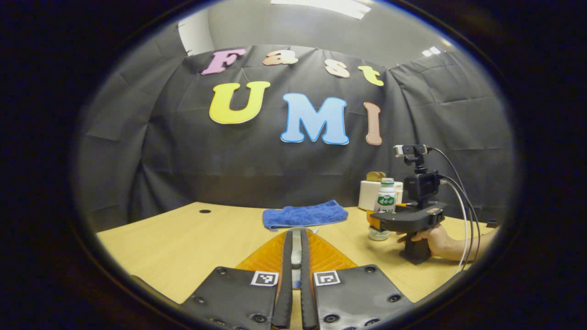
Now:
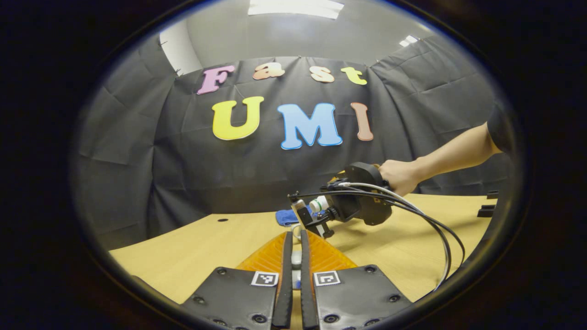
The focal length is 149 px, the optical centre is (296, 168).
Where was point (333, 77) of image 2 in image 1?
[349, 73]
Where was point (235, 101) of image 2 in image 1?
[238, 84]
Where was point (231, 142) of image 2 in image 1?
[227, 127]
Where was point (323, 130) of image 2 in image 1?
[330, 127]
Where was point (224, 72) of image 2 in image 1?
[234, 55]
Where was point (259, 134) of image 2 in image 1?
[259, 122]
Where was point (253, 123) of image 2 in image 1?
[253, 109]
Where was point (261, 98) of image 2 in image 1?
[267, 83]
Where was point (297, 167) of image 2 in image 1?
[295, 163]
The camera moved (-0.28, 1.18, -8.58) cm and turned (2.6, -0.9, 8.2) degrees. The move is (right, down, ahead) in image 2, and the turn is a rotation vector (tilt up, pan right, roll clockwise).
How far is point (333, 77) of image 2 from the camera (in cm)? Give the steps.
Same point in image 1: (349, 73)
Lens distortion: too large to triangulate
Depth ≈ 94.4 cm
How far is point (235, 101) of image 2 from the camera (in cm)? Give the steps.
Same point in image 1: (238, 84)
Lens distortion: too large to triangulate
Depth ≈ 81.0 cm
